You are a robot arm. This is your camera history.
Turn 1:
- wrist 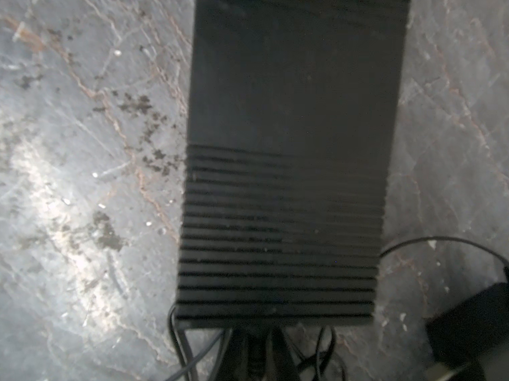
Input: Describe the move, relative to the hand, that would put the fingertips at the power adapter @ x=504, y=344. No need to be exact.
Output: 103 mm right, 6 mm down and 4 mm back
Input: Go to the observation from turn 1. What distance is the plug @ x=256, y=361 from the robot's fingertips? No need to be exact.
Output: Around 15 mm
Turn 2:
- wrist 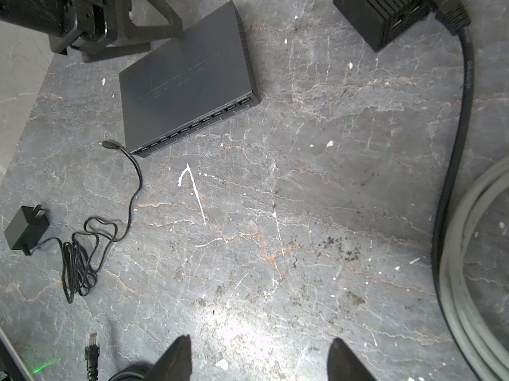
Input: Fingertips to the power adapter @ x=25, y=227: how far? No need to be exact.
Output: Around 398 mm
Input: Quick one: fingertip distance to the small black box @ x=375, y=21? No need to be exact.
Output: Around 227 mm
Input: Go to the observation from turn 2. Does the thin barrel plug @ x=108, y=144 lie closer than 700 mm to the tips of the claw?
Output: Yep
